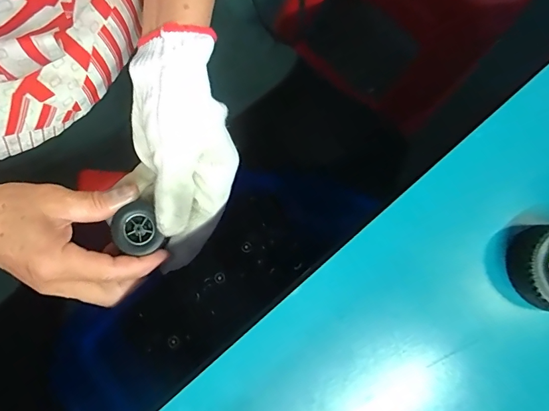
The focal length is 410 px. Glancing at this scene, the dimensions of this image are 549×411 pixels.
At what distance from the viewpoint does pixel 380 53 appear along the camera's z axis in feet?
2.087

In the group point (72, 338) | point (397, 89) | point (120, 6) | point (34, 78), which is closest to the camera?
point (34, 78)

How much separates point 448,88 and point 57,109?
1.703 feet

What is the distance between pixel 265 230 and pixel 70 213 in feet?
2.074

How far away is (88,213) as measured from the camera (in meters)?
0.257

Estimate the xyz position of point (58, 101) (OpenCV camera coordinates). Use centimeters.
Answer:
(-15.2, -7.4, 26.8)

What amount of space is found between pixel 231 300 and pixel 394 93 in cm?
50.7

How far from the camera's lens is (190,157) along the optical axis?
0.259 metres

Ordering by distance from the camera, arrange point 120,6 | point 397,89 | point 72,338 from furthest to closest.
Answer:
point 397,89, point 72,338, point 120,6

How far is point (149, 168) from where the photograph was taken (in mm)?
287

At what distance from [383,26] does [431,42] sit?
74 mm

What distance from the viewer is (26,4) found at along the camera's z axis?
0.180 metres

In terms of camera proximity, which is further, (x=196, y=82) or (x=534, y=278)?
(x=196, y=82)

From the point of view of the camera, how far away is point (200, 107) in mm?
263

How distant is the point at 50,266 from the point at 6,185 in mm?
67

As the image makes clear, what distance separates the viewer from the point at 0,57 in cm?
21.1

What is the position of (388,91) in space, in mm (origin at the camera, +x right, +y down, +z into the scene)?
(174, -180, 665)

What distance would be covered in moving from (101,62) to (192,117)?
87 mm

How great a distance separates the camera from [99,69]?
28.0 centimetres

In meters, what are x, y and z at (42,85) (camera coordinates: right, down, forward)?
(-0.156, -0.080, 0.252)

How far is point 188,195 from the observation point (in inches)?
10.47

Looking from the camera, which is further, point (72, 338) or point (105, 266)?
point (72, 338)

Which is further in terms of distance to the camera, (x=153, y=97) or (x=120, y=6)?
(x=120, y=6)
